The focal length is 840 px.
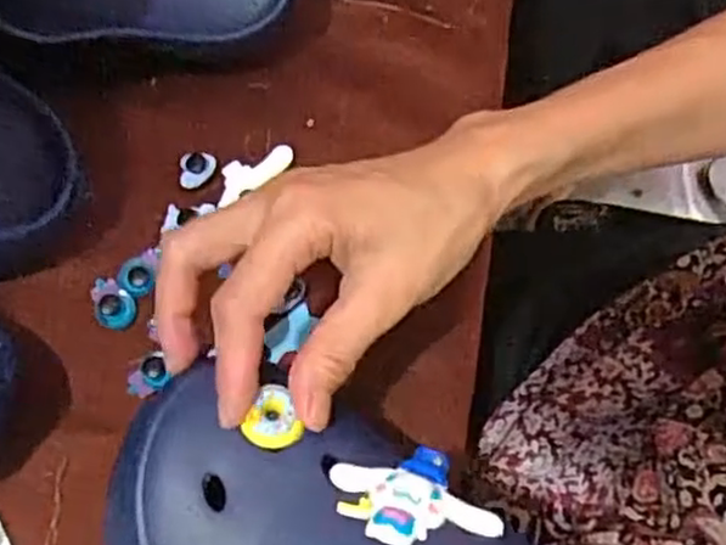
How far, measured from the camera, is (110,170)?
0.44m

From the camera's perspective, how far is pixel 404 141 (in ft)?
1.46

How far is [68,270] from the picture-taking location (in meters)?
0.41

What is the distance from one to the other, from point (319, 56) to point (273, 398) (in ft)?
0.72

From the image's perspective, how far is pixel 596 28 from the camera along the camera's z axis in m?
0.66

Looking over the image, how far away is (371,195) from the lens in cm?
30.4

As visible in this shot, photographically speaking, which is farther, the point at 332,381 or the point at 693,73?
the point at 693,73

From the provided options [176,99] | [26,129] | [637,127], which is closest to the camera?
[637,127]

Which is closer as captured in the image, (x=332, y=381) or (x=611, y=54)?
(x=332, y=381)

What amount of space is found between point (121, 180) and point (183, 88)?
0.198ft

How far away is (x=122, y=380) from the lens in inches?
15.17

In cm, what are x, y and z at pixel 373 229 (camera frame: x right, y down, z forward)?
(0.4, -1.5, 29.9)

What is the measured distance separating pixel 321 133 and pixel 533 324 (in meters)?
0.18

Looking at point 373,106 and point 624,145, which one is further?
point 373,106

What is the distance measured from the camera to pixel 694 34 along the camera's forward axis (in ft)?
1.21

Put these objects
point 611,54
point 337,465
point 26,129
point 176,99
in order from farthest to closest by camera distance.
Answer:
point 611,54
point 176,99
point 26,129
point 337,465

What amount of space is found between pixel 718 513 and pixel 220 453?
22.0 centimetres

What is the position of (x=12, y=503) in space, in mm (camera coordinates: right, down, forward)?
(-159, 104, 367)

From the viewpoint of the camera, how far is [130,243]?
0.42 meters

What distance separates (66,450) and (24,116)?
15.7cm

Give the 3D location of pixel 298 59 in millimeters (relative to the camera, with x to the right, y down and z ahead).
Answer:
(-35, -113, 456)

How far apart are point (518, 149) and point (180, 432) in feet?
0.55

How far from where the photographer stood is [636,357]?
1.421ft
